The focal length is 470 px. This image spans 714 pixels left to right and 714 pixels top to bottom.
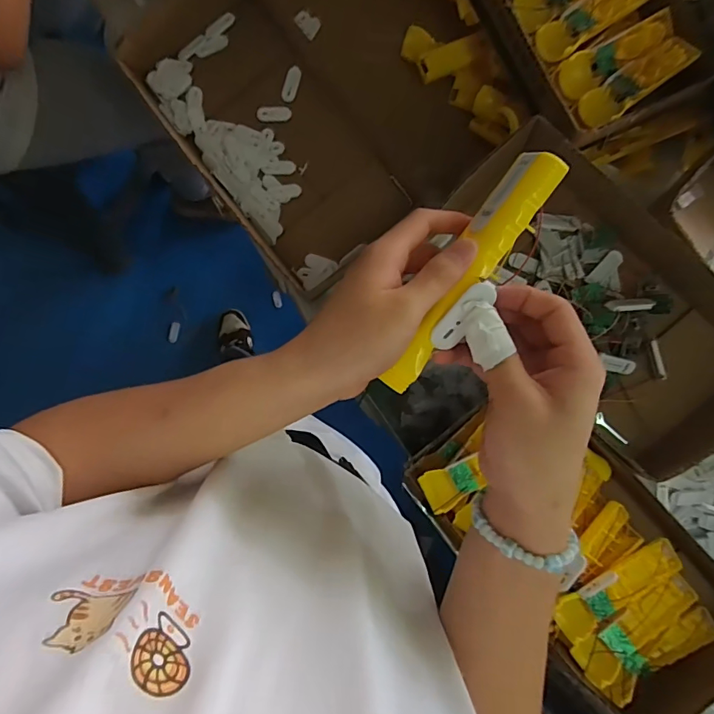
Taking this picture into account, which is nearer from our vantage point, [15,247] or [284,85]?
[284,85]

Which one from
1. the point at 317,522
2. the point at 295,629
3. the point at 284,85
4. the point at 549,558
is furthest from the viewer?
the point at 284,85

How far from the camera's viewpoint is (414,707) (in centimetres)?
24.3

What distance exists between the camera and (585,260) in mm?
622

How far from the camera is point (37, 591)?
0.182m

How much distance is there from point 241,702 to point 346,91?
75.4cm

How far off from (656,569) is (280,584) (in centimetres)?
52.5

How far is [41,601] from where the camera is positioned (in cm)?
17.7

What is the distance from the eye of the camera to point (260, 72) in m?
0.706

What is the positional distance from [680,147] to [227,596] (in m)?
0.881

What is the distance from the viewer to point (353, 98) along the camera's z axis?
0.712 m

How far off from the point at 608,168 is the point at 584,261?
0.711 feet

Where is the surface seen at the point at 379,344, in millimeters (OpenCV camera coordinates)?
(13, -7, 262)

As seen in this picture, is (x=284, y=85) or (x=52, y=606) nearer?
(x=52, y=606)

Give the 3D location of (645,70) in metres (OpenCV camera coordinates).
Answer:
(0.361, -0.358, 0.591)

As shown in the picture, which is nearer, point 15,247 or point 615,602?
point 615,602

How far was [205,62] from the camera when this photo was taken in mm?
700

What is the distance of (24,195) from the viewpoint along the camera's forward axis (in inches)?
49.51

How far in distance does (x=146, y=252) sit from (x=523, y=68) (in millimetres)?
1132

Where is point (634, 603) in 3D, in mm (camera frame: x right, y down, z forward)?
(343, 304, 584)

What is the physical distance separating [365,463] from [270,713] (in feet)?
1.108

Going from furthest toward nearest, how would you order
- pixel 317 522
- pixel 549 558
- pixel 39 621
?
pixel 317 522
pixel 549 558
pixel 39 621

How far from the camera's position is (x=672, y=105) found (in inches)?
24.53
